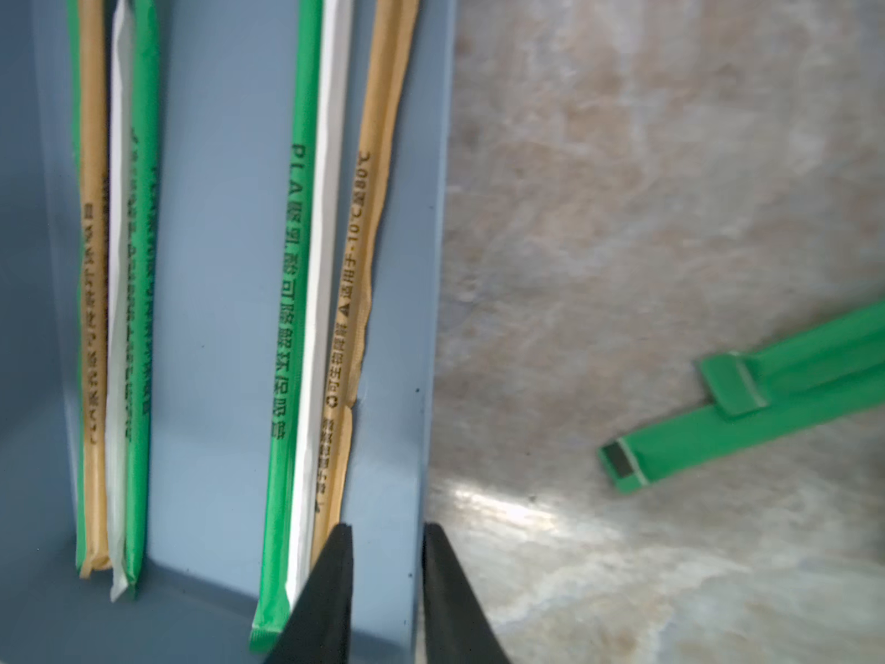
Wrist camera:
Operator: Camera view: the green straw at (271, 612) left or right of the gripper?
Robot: For the green straw at (271, 612), it's left.
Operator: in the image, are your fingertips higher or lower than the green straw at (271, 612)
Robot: The fingertips are higher in the image.
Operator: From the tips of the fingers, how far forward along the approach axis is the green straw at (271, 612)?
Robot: The green straw at (271, 612) is 24 millimeters ahead.
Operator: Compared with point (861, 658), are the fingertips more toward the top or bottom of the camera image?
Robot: The fingertips are nearer the top of the camera image than point (861, 658).
